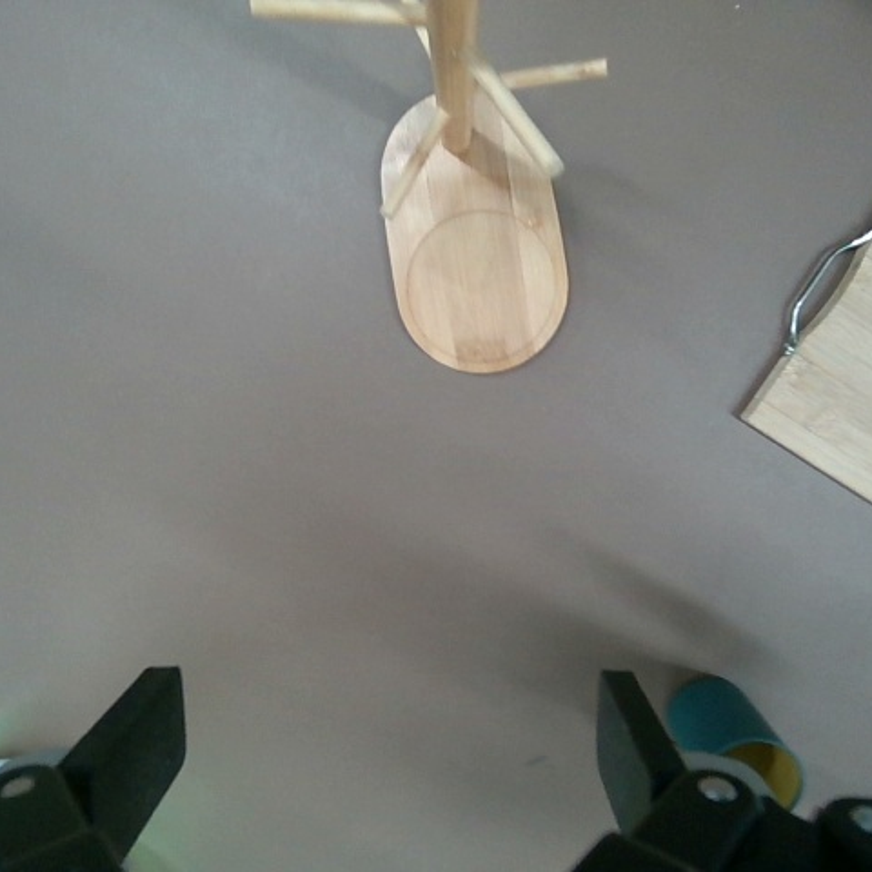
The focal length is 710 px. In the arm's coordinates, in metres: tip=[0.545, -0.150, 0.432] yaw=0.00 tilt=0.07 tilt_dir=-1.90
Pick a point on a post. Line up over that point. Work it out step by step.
Post: at (447, 40)
Where the gripper would land: (434, 438)
Offset right in the picture ~ 0.015 m
Offset up in the picture ~ 0.220 m
Picture right, in the arm's axes = (cos(yaw), sin(yaw)) = (cos(0.00), sin(0.00)) = (1.000, 0.000)
Picture up, in the arm's axes = (-sin(yaw), cos(yaw)) = (0.000, 1.000)
Move = offset right * picture right + offset up * picture up = 0.015 * (1.000, 0.000) + 0.220 * (0.000, 1.000) = (0.015, 0.220) m
New position = tip + move = (0.545, -0.150) + (0.015, 0.220) = (0.560, 0.070) m
Distance to move = sqrt(0.015**2 + 0.220**2) = 0.221 m
Lined up to begin with (within 0.02 m)? 0.221 >= 0.02, so no
